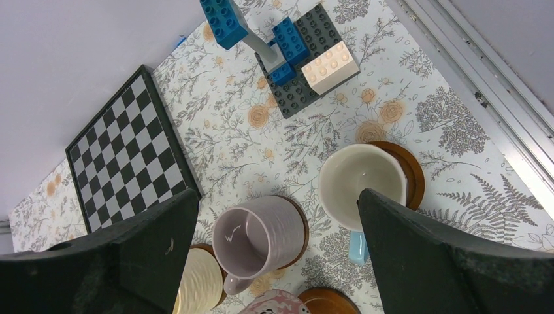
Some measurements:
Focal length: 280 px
Q1. How far is the spot at column 365, row 277 from where the picture was taken? Give it in centimeters.
A1. 37.1

Q2. camera-to-spot at column 306, row 241 minus camera-to-spot at column 538, row 220? Give it in centimeters.
A2. 11.0

Q3. Which is farther out, the spot at column 447, row 248 or the spot at column 236, row 165?
A3. spot at column 236, row 165

